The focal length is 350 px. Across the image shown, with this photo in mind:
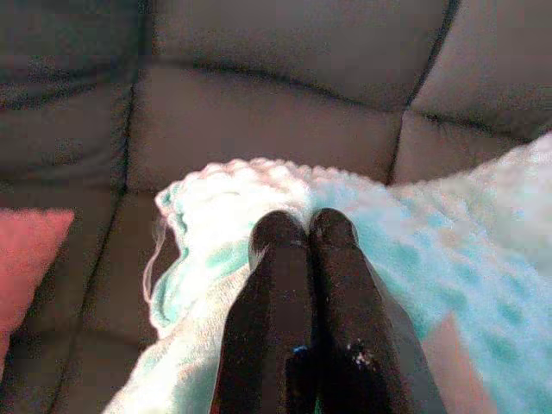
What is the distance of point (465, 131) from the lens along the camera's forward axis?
795 mm

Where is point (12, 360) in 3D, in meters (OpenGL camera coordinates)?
(-0.288, -0.161, -0.376)

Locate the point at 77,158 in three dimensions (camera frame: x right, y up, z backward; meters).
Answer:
(-0.342, 0.086, -0.586)

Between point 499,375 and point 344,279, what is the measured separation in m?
0.057

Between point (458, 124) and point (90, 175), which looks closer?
point (90, 175)

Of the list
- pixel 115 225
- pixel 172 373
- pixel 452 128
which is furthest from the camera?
pixel 452 128

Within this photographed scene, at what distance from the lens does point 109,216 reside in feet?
1.916

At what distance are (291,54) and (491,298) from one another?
0.593 meters

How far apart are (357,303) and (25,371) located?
449 millimetres

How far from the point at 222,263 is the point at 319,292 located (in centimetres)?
5.7

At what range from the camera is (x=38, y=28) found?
19.55 inches

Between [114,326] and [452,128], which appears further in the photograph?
[452,128]

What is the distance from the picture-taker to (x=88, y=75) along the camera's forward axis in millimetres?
565

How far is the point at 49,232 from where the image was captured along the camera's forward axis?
1.359ft

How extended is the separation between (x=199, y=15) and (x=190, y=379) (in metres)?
0.617

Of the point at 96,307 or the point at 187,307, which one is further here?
the point at 96,307

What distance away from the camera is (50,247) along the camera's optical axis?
0.412 m

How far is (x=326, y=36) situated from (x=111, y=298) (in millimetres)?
536

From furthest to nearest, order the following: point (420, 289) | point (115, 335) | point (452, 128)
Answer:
point (452, 128) → point (115, 335) → point (420, 289)

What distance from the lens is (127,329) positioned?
1.468 feet

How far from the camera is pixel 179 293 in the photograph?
128 millimetres

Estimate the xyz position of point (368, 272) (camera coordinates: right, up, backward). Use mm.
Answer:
(17, -13, -70)

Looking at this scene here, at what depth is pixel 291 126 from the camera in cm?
66.8
